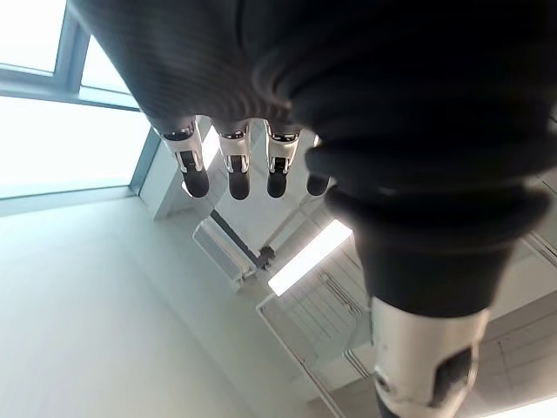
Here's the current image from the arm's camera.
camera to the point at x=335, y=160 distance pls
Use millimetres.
63 mm
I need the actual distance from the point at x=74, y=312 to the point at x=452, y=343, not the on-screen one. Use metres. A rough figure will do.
1.69 m
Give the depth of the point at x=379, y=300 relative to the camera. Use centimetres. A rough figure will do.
7 cm
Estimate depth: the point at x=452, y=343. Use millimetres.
64 mm
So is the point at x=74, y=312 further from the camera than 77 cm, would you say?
Yep
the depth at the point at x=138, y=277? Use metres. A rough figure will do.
1.59 m
